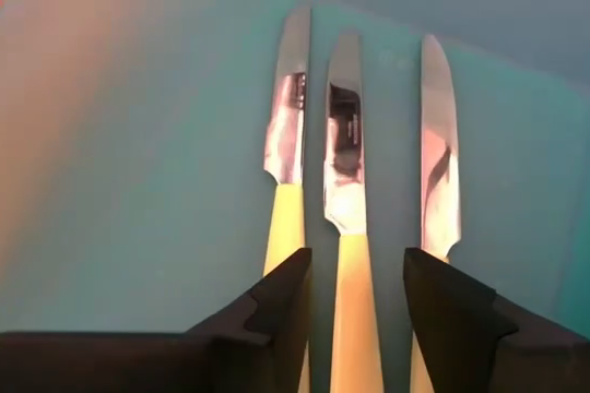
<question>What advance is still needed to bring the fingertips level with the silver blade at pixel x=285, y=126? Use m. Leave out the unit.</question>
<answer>0.042</answer>
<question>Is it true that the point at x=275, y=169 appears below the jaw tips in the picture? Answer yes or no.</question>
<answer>no</answer>
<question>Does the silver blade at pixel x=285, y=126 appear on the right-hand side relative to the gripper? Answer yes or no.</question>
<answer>no</answer>
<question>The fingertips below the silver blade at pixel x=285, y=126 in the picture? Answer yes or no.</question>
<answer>yes</answer>
